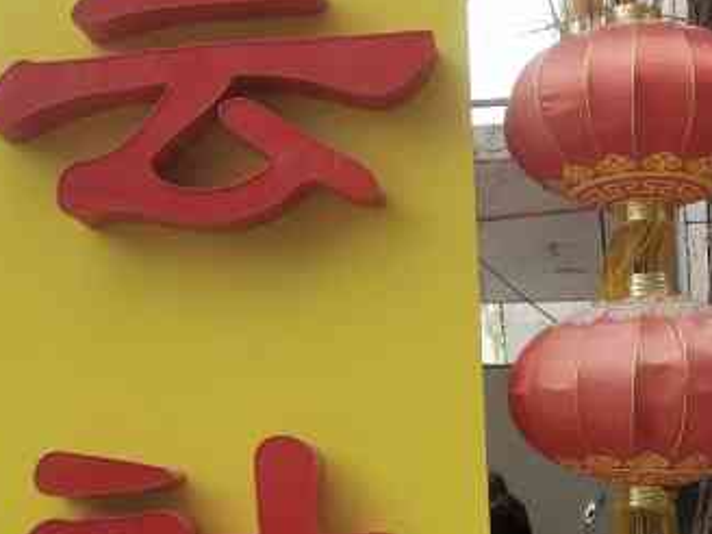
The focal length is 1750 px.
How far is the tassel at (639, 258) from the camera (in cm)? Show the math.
Edges: (627, 205), (627, 297)
Real size ≈ 18.4 cm
Size in pixels = 297 − 205 = 92 px
Depth = focal length × real size / size in pixels = 1750 × 18.4 / 92 = 350.0 cm
